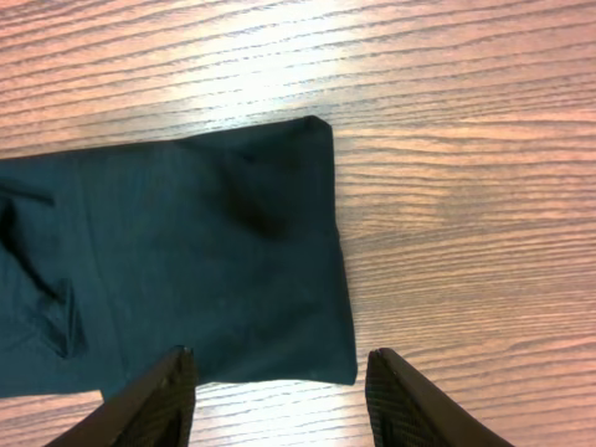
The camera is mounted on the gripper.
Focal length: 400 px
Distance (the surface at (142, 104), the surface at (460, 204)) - 22 centimetres.
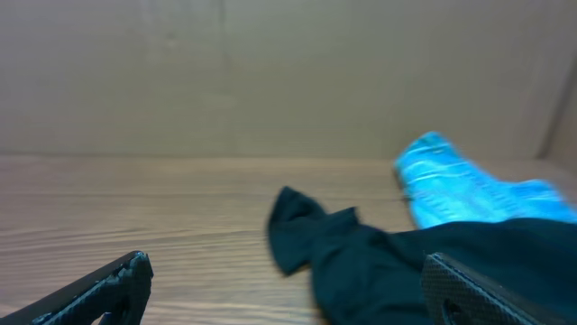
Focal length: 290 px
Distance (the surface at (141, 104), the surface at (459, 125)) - 66 centimetres.
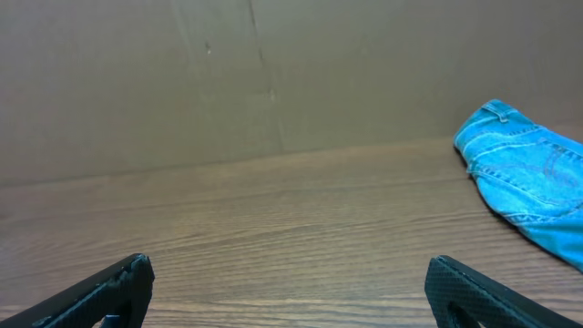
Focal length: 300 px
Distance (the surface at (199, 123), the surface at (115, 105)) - 19 centimetres.
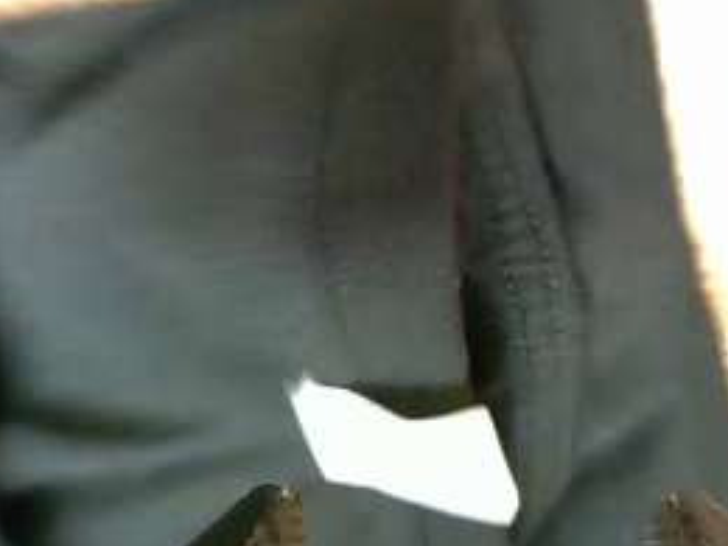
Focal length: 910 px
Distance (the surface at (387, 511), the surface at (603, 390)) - 5 centimetres.
